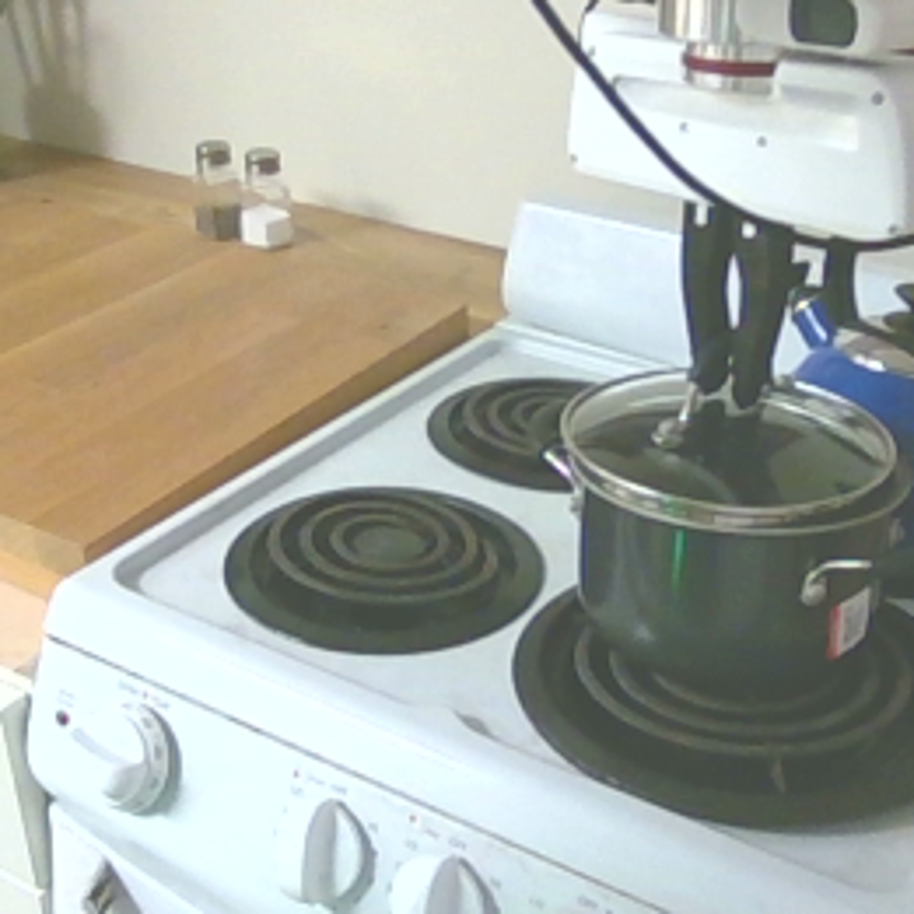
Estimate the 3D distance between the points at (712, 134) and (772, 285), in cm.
7.6
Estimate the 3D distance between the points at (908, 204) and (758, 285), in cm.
9.5
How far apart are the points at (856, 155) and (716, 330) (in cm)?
12.3
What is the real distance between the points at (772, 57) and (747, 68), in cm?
1.1
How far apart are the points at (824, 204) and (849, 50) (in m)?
0.070
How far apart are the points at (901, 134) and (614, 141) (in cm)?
16.4
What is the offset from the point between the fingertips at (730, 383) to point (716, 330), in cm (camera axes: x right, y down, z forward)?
-1.0, -2.5, -1.6
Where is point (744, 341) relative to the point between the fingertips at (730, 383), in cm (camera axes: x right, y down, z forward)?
0.1, -1.8, -2.9
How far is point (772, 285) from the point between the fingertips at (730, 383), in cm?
6.0
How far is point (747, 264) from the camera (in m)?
0.651
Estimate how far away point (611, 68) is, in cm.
67.1
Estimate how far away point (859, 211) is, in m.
0.587
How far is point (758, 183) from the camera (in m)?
0.624
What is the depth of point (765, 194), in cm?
62.2
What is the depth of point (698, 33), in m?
0.593
